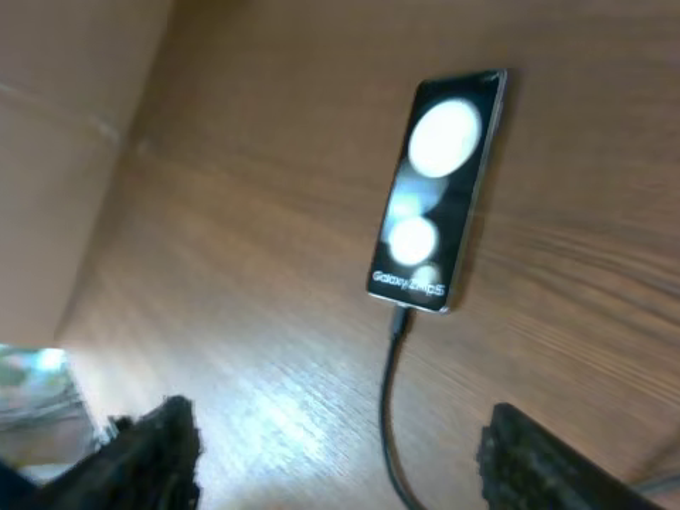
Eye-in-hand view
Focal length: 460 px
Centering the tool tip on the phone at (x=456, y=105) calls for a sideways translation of 3.0 inches to the right.
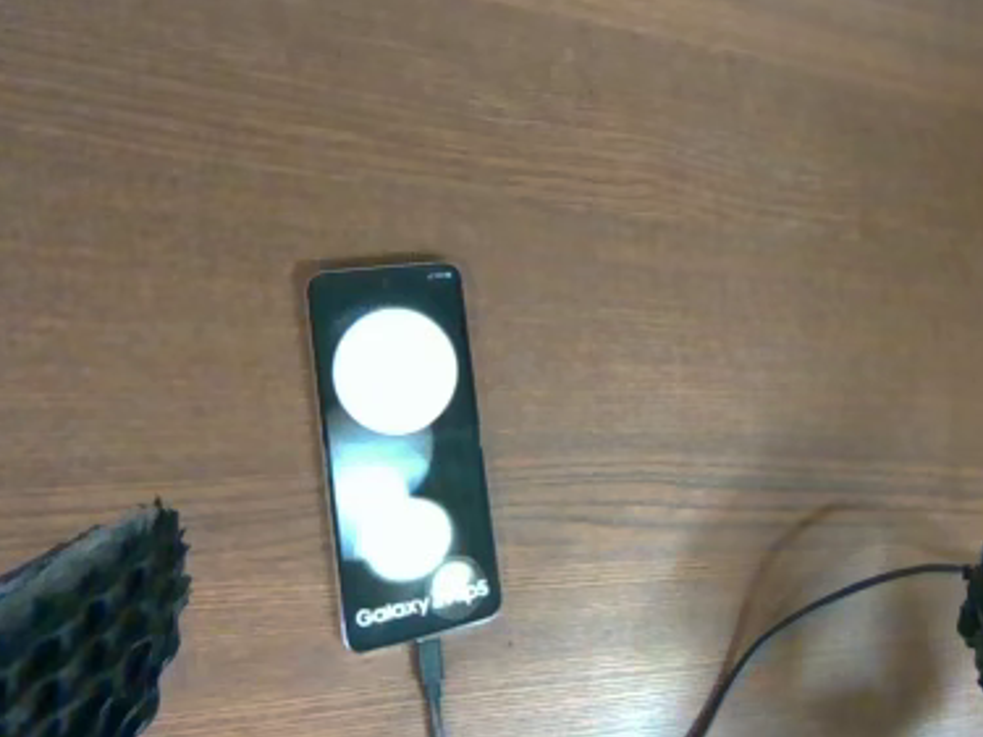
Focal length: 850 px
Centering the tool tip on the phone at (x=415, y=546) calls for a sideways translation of 3.1 inches to the left.
